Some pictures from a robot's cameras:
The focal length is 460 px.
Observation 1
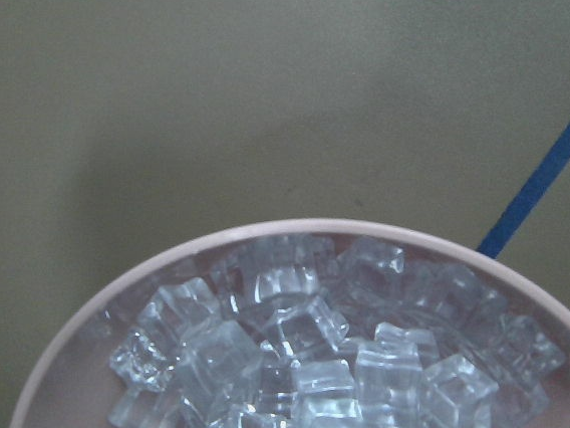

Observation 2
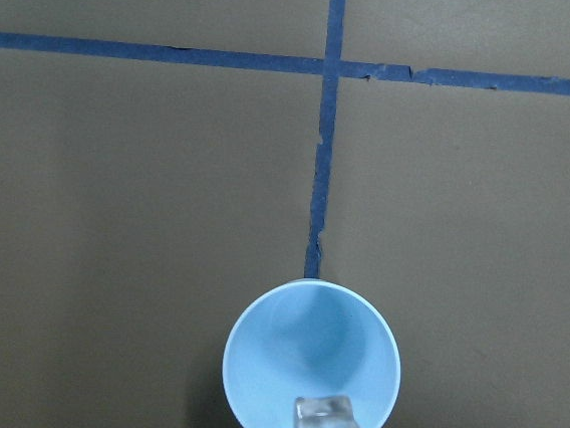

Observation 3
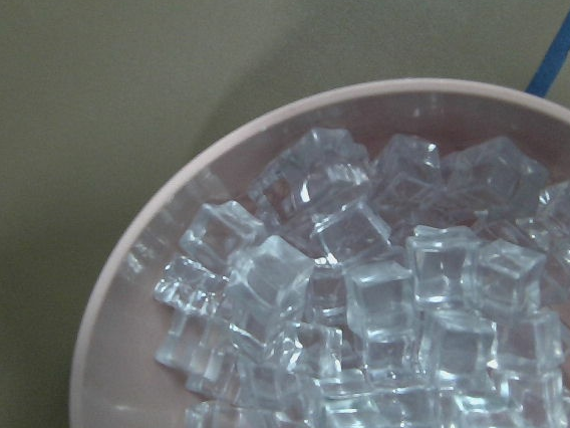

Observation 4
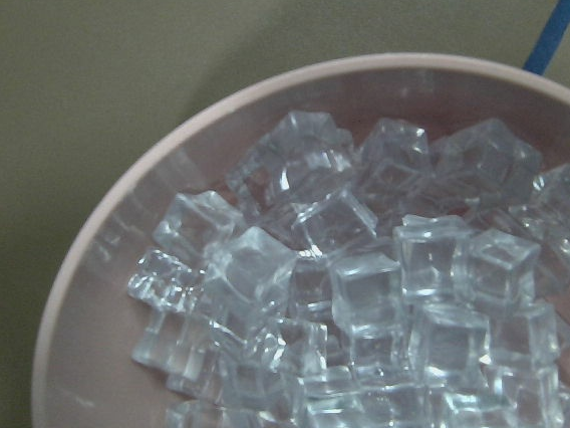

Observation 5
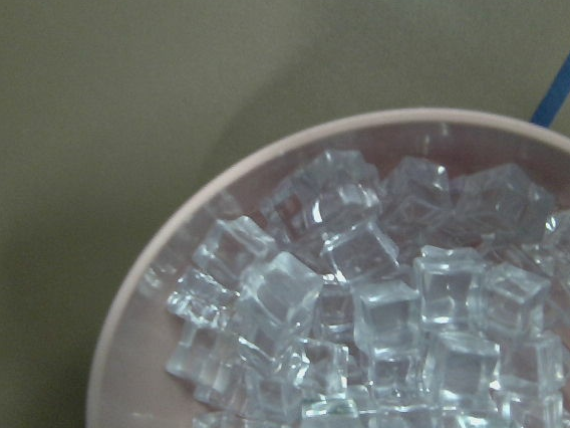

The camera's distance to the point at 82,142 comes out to 28.8 cm.
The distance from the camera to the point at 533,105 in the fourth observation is 12.4 cm.
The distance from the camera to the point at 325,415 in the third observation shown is 17.2 cm.
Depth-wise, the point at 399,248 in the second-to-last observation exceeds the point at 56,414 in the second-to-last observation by 2.8 cm.
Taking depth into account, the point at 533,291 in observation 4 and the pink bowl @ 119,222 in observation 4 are 14.3 cm apart.
